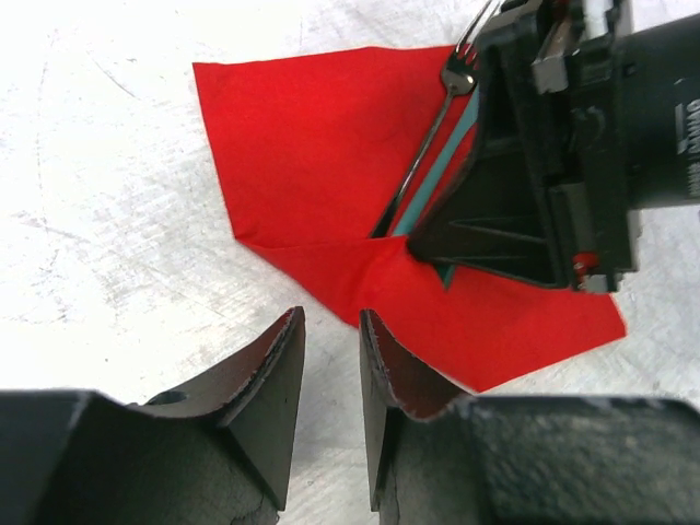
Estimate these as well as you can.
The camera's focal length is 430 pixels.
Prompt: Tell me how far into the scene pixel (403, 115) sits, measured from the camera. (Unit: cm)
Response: 24.8 cm

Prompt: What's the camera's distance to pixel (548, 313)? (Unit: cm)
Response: 24.2 cm

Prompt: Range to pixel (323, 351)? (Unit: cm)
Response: 20.8 cm

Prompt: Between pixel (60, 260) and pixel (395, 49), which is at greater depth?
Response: pixel (395, 49)

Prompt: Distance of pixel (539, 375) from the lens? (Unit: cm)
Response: 23.4 cm

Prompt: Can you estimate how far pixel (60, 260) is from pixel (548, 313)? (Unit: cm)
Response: 24.8 cm

